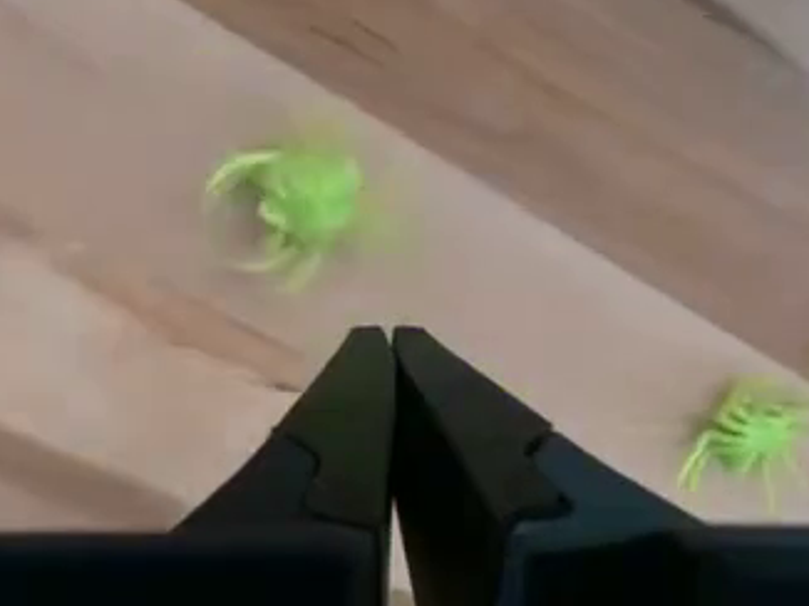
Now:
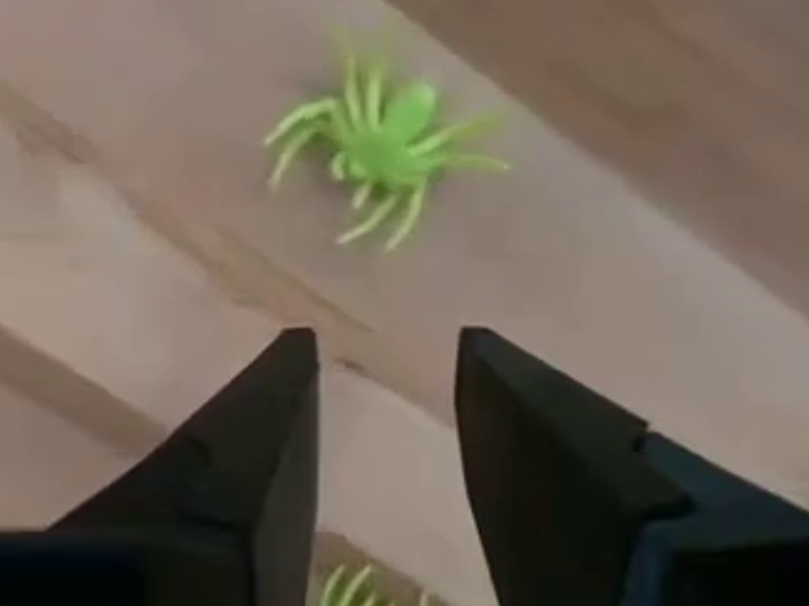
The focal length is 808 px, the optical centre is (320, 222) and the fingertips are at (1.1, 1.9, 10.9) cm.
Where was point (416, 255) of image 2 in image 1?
[339, 278]
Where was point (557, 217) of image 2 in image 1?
[453, 233]
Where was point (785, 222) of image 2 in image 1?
[630, 213]
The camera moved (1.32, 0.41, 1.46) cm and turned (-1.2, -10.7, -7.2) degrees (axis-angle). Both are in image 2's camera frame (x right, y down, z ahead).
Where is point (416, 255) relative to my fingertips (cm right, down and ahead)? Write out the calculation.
In image 1: (339, 278)
Lens distortion: small
With the camera's turn undone = (339, 278) rotated by (1.2, 10.7, 7.2) degrees = (486, 274)
Parallax in x = 486 - 416 = 70 px
Pixels from centre = 486 - 320 = 166 px
Depth = (focal length * move right - pixels from centre * move ahead) / parallax = (808 * 1.32 - 166 * 1.46) / 70 = (1066.56 - 242.36) / 70 = 824.2 / 70 = 11.8 cm
Right of the camera = (x - centre x) * depth / focal length = (416 - 320) * 11.8 / 808 = 1.4 cm
Down from the camera = (y - centre y) * depth / focal length = (255 - 222) * 11.8 / 808 = 0.5 cm
From the fingertips = (right, down, depth) - fingertips = (1.4, 0.5, 11.8) - (1.1, 1.9, 10.9) = (0.3, -1.4, 0.9) cm
Would the fingertips close on that exact spot? maybe
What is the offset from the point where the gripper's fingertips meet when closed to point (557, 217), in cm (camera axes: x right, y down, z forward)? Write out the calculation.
In image 1: (453, 233)
Lens distortion: small
With the camera's turn undone = (453, 233) rotated by (1.2, 10.7, 7.2) degrees = (613, 243)
Parallax in x = 613 - 557 = 56 px
Pixels from centre = 613 - 320 = 293 px
Depth = (focal length * move right - pixels from centre * move ahead) / parallax = (808 * 1.32 - 293 * 1.46) / 56 = (1066.56 - 427.78) / 56 = 638.78 / 56 = 11.4 cm
Right of the camera = (x - centre x) * depth / focal length = (557 - 320) * 11.4 / 808 = 3.3 cm
Down from the camera = (y - centre y) * depth / focal length = (217 - 222) * 11.4 / 808 = -0.1 cm
From the fingertips = (right, down, depth) - fingertips = (3.3, -0.1, 11.4) - (1.1, 1.9, 10.9) = (2.2, -2.0, 0.5) cm
Would the fingertips close on that exact spot? maybe
